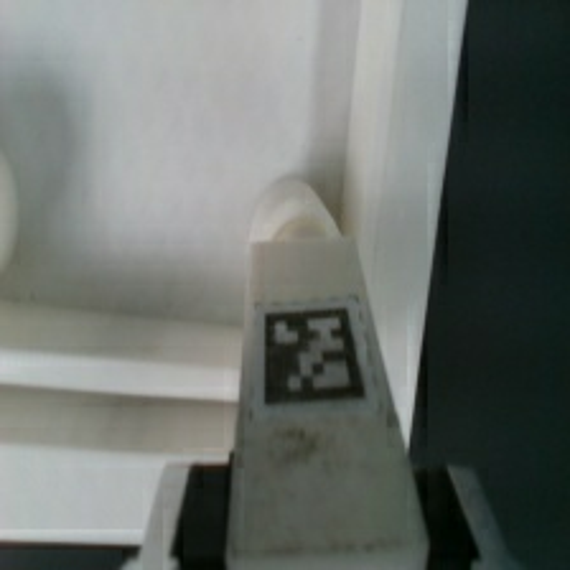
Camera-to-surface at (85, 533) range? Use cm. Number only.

13.9

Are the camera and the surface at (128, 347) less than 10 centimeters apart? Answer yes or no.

No.

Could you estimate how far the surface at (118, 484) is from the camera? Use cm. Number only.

13.7

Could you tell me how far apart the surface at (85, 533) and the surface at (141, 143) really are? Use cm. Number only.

7.8

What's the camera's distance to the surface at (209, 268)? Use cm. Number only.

15.3

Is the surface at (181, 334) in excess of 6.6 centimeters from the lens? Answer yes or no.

Yes.

